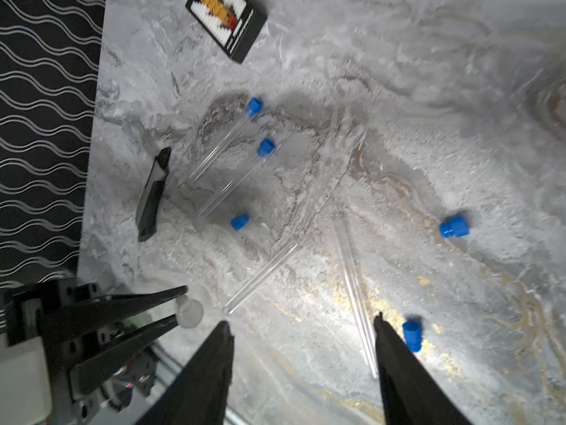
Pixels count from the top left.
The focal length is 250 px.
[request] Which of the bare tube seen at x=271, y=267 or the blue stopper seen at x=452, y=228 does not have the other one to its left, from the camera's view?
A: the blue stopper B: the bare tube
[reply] B
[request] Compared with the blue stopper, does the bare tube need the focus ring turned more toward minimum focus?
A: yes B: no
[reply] B
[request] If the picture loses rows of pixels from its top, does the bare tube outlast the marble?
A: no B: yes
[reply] B
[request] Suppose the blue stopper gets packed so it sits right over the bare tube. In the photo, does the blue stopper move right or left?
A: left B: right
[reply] A
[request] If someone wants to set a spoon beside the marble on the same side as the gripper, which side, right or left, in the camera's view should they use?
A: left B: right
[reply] A
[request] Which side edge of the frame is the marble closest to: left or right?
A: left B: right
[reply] B
